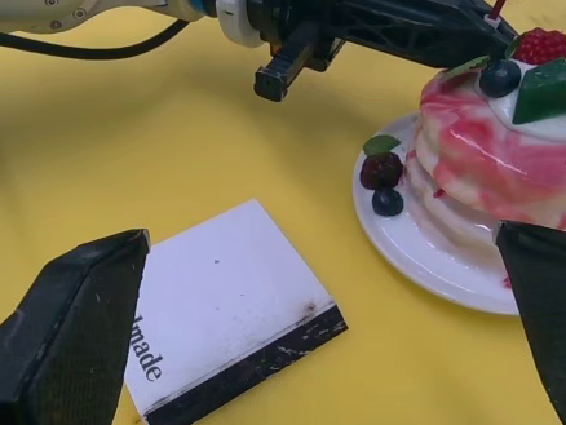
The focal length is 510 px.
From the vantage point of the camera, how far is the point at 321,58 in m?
0.23

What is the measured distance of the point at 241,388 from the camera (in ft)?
0.62

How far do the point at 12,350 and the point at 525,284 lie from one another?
8.4 centimetres

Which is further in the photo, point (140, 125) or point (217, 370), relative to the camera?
point (140, 125)

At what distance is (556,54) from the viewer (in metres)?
0.18

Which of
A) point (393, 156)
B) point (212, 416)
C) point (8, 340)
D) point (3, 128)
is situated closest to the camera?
point (8, 340)

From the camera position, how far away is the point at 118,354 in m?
0.09

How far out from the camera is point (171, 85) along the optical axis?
29.7 centimetres

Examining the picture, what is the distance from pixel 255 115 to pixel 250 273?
104 millimetres

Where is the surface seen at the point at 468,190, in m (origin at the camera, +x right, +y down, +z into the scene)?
(0.070, -0.008, 0.191)

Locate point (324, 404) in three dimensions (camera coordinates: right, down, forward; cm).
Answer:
(1.5, 7.1, 18.9)

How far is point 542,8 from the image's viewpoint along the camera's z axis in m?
0.35

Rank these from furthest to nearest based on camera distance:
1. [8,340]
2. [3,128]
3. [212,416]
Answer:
[3,128] > [212,416] > [8,340]

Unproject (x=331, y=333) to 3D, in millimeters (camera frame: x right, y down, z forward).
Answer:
(19, 48, 204)

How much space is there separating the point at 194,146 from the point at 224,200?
4.1 centimetres

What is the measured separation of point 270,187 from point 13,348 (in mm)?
192

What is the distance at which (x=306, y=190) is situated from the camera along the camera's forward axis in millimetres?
250

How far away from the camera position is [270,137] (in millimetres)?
272

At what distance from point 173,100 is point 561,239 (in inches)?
9.59

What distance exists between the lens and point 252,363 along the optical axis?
194 mm

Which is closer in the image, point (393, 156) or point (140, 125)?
point (393, 156)

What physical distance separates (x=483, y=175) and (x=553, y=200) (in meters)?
0.03
